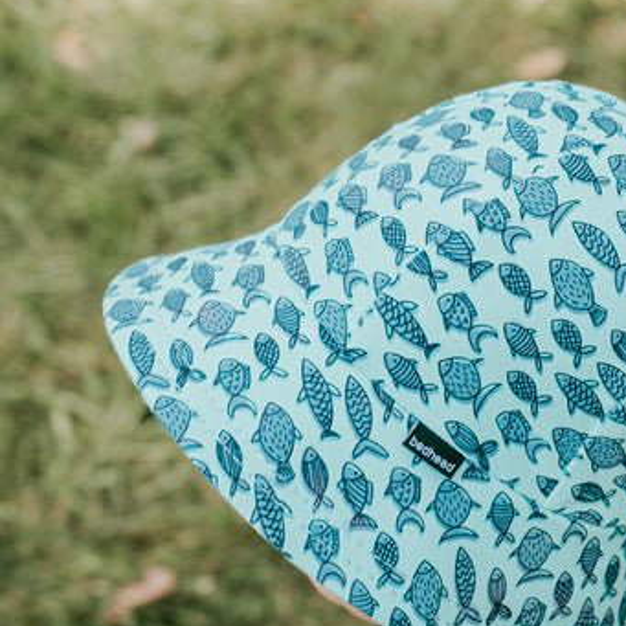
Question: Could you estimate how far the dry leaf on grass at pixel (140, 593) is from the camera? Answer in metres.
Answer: Around 0.909m.

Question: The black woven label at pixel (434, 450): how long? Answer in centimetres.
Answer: Roughly 2.1cm at its longest.

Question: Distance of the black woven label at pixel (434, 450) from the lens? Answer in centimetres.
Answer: Estimated at 54.1cm.

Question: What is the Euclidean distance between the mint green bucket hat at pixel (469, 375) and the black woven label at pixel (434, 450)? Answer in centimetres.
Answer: About 3.0cm.

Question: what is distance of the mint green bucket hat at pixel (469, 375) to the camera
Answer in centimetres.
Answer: It's about 53.0cm away.

